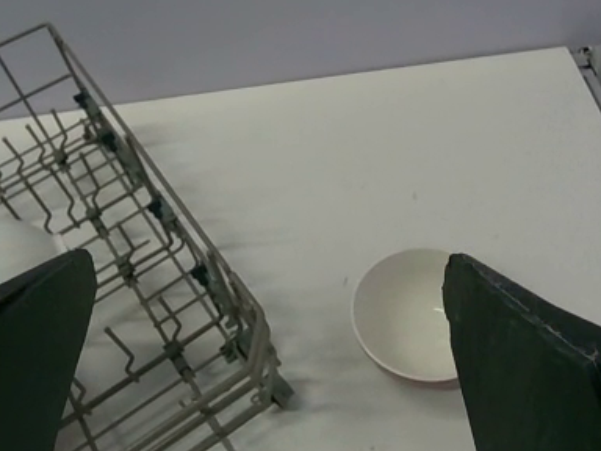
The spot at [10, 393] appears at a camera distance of 10.7 cm.
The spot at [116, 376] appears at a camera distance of 53.8 cm.
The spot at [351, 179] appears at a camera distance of 64.7 cm.
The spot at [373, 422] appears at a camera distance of 49.3 cm.
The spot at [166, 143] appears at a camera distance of 71.6 cm.
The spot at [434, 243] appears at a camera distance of 58.6 cm.
